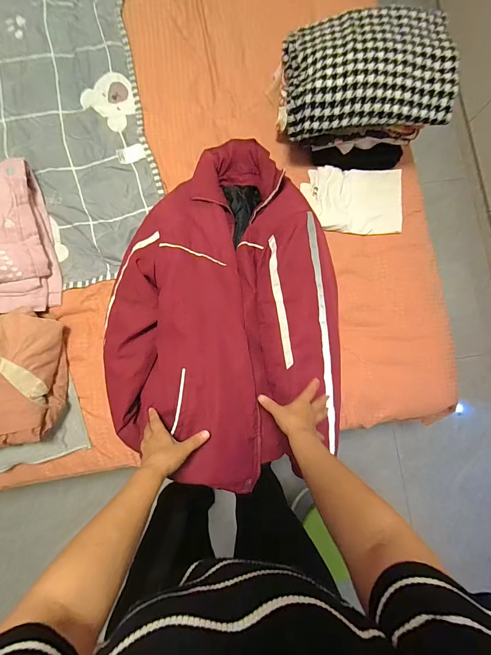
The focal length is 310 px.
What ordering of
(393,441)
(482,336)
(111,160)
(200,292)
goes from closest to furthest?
(200,292)
(111,160)
(393,441)
(482,336)

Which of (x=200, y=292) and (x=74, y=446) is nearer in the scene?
(x=200, y=292)

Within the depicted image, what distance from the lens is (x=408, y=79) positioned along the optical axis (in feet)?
2.138

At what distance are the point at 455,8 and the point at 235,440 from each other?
214.3cm

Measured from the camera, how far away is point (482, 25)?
134.1 cm

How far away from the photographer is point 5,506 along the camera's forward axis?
1.205 m

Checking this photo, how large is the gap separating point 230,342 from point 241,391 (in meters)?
0.102

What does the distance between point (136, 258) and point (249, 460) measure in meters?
0.481

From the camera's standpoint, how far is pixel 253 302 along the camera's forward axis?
681 millimetres

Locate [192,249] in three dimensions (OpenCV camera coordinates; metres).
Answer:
(-0.115, -0.168, 0.661)

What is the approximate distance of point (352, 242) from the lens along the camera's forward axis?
0.822 meters

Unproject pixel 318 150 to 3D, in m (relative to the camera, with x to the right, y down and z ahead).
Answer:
(0.196, -0.472, 0.818)

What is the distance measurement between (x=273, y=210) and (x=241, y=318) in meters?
0.270

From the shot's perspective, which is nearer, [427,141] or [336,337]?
[336,337]

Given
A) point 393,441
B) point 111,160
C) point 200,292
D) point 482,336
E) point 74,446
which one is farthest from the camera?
point 482,336

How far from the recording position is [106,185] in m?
0.782

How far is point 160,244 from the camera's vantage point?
64.7 cm

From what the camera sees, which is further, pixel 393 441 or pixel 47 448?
pixel 393 441

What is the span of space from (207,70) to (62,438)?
1054 millimetres

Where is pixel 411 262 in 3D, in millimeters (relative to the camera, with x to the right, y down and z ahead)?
(440, -173, 812)

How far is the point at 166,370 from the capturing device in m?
0.618

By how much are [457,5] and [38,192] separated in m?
1.991

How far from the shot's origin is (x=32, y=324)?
673 millimetres
